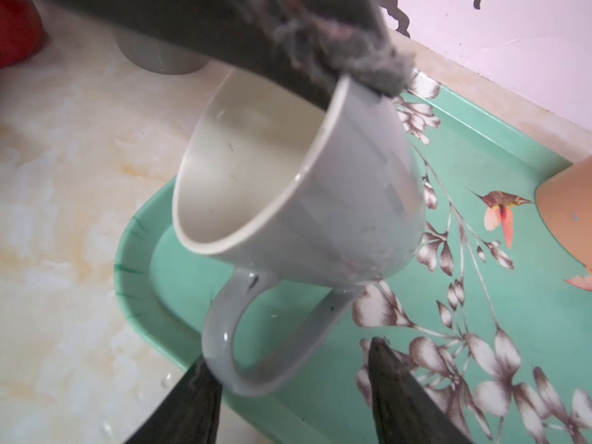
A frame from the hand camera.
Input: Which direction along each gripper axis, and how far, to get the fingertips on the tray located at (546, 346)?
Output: right 16.6 centimeters, down 6.2 centimeters and forward 5.1 centimeters
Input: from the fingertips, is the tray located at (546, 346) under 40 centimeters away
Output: yes
